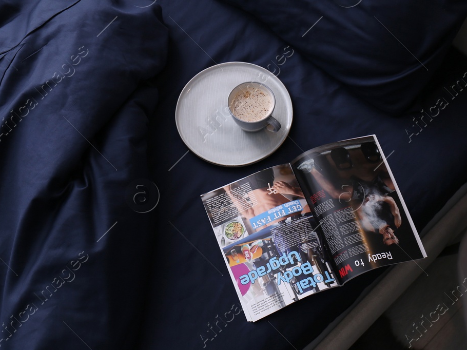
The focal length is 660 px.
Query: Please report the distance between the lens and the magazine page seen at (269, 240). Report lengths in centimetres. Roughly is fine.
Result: Its depth is about 133 cm.
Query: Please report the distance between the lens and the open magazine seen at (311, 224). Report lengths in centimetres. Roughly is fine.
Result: Its depth is about 135 cm.
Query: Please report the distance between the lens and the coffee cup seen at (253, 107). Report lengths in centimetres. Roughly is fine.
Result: Its depth is about 139 cm.
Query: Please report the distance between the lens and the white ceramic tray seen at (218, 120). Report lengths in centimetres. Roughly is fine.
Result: Its depth is about 145 cm.
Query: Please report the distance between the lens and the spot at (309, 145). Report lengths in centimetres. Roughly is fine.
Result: Its depth is about 142 cm.
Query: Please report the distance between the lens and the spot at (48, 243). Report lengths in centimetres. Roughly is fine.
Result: Its depth is about 126 cm.
